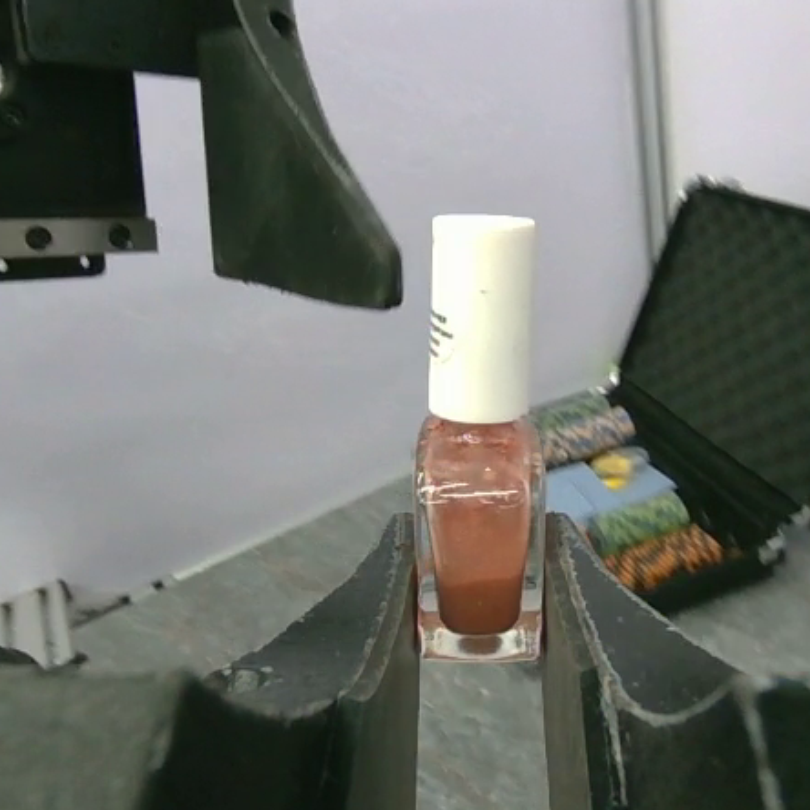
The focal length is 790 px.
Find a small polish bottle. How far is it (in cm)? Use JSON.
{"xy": [478, 469], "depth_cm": 11.7}
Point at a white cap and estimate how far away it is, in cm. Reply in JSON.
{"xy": [484, 245], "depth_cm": 11.2}
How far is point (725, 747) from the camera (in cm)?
4.1
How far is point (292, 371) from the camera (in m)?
0.767
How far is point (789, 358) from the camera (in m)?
0.595
